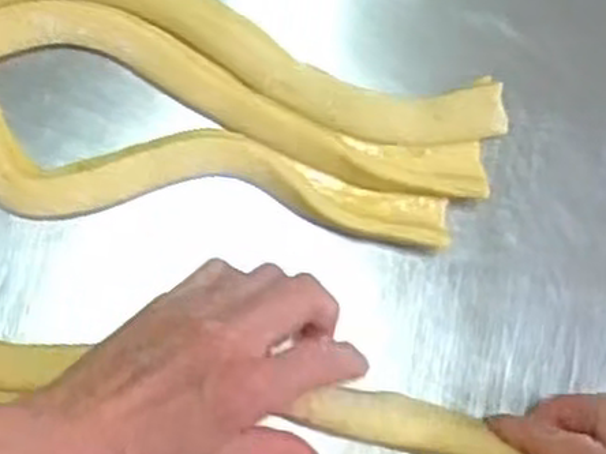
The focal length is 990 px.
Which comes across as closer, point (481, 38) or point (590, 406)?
point (590, 406)

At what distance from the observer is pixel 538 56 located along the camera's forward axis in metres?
0.512

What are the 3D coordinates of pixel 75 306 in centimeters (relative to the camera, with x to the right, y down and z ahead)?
(-10.8, 3.8, 46.6)

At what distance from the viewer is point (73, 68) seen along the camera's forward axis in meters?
0.482

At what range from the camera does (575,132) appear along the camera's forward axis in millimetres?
507

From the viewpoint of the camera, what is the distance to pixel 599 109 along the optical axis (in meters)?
0.510

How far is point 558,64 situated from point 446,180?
93 millimetres

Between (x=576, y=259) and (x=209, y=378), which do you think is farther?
(x=576, y=259)

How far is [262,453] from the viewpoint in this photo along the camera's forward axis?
0.419 meters

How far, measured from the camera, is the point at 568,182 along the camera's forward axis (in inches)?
19.75

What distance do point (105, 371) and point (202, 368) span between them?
0.137ft

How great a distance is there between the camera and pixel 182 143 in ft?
1.529

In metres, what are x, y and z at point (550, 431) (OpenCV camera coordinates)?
(0.105, 0.087, 0.433)

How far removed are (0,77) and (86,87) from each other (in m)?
0.042

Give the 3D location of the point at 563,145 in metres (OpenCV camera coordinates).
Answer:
(0.130, -0.041, 0.505)

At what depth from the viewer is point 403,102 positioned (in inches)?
18.89

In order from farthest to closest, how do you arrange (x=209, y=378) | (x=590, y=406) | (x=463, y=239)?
(x=463, y=239) > (x=590, y=406) > (x=209, y=378)

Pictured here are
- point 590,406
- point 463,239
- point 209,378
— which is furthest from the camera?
point 463,239

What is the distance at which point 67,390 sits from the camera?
1.247 ft

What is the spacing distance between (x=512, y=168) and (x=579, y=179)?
0.110 feet

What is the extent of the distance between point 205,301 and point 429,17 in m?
0.203

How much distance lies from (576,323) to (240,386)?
0.190m

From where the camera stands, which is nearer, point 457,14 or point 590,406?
point 590,406
